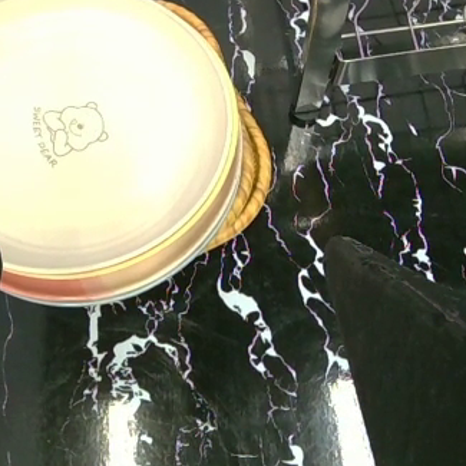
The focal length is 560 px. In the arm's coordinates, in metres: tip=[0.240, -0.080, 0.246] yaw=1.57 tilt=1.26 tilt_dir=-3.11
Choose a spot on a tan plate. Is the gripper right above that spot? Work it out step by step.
Tan plate: pixel (68, 111)
Going straight down, the gripper lands at: (206, 347)
Offset right in the image ≈ -0.083 m
Offset up in the image ≈ 0.138 m
Image right, in the arm's axes = (cos(yaw), sin(yaw)) = (cos(1.57), sin(1.57)) = (0.001, 1.000)
Image up, in the arm's axes = (-sin(yaw), cos(yaw)) = (-1.000, 0.001)
Move = offset right · image right + offset up · image up = -0.083 · (0.001, 1.000) + 0.138 · (-1.000, 0.001) = (-0.138, -0.083) m
Goal = tip + move = (0.240, -0.080) + (-0.138, -0.083) = (0.102, -0.163) m
Distance to move = √((-0.138)² + (-0.083)²) = 0.161 m
Lined up (within 0.02 m)? 0.161 ≥ 0.02, so no
